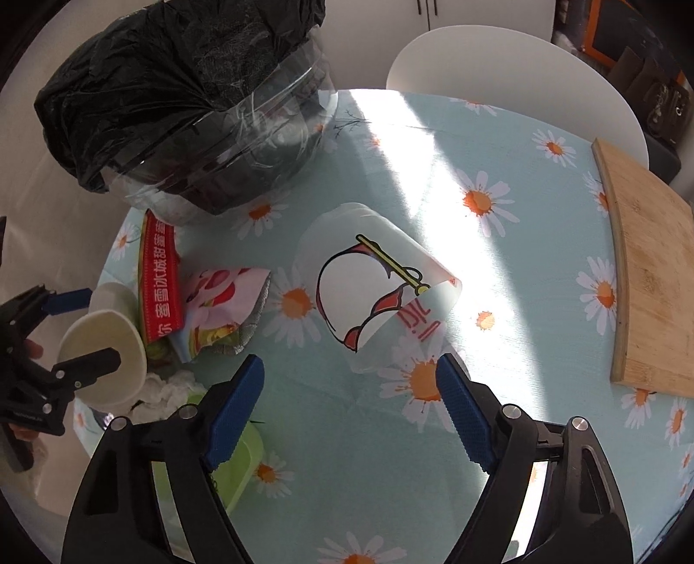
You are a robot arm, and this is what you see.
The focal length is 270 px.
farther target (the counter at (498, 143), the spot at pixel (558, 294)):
the counter at (498, 143)
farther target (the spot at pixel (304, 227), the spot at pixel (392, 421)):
the spot at pixel (304, 227)
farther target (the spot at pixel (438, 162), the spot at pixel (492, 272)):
the spot at pixel (438, 162)
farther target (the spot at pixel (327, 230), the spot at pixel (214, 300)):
the spot at pixel (214, 300)
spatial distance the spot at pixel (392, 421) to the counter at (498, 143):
0.249 meters
